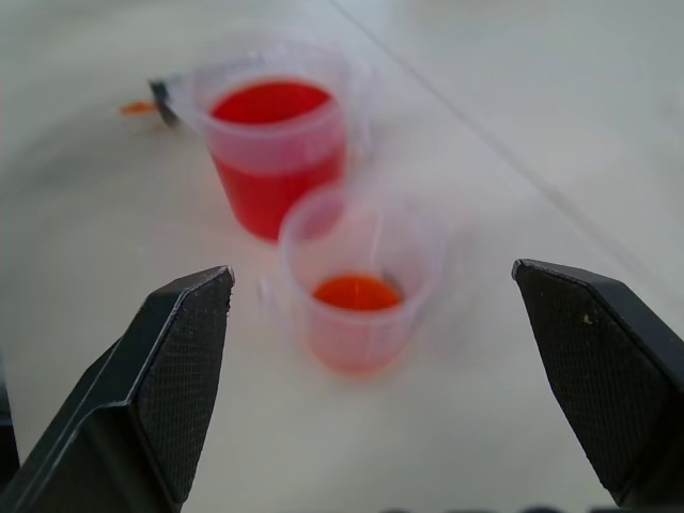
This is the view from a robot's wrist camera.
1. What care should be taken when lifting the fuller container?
Keep it upright, move slowly
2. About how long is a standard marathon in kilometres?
A standard marathon is about 42 kilometres long.
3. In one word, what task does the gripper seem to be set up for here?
Pouring
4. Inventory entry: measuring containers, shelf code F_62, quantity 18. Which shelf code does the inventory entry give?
The shelf code is F_62.
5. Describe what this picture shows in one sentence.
Two black gripper fingers frame a pale surface holding two translucent plastic cups of red liquid, one fuller than the other, with a blurry black and orange item behind them.
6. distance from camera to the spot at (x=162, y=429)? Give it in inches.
The spot at (x=162, y=429) appears at a camera distance of 2.5 in.
